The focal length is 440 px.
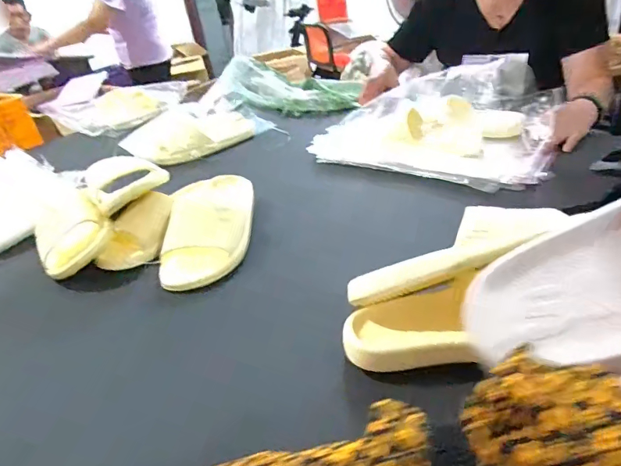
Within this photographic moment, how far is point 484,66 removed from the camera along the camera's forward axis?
80.4 cm

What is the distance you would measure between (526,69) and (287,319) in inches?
35.89

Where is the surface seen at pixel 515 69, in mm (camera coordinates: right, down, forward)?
(509, -406, 1066)

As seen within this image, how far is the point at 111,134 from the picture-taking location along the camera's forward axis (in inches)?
48.83

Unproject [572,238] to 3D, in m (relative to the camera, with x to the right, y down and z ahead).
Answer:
(0.173, 0.004, 0.281)

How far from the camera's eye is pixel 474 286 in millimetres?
295

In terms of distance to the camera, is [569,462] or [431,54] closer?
[569,462]

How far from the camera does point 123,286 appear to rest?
0.66m

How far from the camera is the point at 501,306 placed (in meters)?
0.28

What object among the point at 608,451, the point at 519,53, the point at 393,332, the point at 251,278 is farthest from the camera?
the point at 519,53

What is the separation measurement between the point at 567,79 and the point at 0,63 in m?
2.62

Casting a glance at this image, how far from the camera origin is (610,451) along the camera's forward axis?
15.3cm

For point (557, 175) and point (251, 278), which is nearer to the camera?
point (251, 278)

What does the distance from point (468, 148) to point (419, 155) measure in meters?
0.09

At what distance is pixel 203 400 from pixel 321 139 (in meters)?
0.57

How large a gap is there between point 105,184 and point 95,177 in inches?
0.86

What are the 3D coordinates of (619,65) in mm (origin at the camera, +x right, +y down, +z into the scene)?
(724, -392, 990)

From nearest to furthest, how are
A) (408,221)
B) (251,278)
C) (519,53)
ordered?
(251,278) < (408,221) < (519,53)

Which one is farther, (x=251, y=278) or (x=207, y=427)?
(x=251, y=278)

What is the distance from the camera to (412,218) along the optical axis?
25.51 inches

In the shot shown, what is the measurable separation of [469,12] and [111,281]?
1040mm

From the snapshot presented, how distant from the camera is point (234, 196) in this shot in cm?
70.1

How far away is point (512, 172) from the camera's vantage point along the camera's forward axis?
76.1cm
